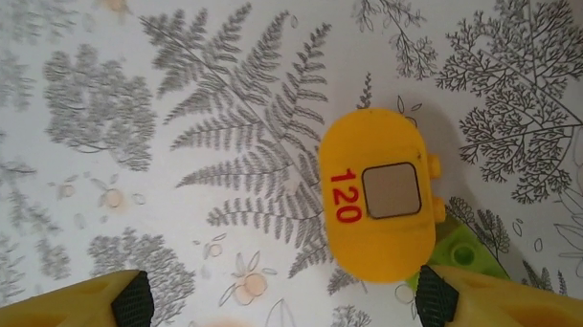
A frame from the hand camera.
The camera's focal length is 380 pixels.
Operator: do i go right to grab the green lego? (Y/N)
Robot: Y
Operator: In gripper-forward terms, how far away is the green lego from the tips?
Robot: 1.6 inches
